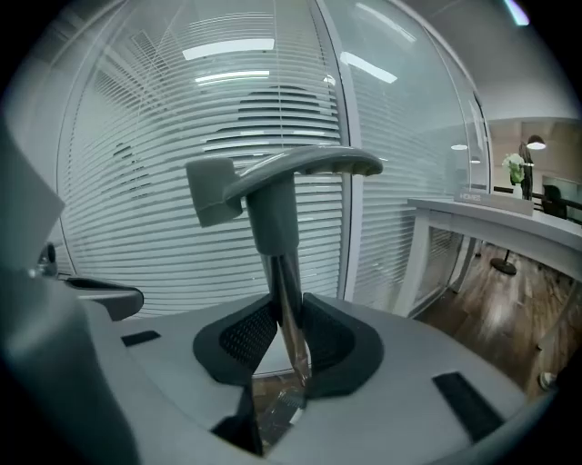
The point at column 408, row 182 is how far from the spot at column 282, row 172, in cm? approximately 47.9 centimetres
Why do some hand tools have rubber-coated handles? The rubber gives a better grip and makes the tool more comfortable to hold.
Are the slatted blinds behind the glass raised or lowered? The blinds are lowered over the glass.
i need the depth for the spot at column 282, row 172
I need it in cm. approximately 6.0 centimetres
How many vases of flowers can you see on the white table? One.
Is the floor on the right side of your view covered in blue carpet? No, it's brown wood-look flooring.
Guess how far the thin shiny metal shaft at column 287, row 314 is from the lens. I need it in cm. approximately 8.8 centimetres
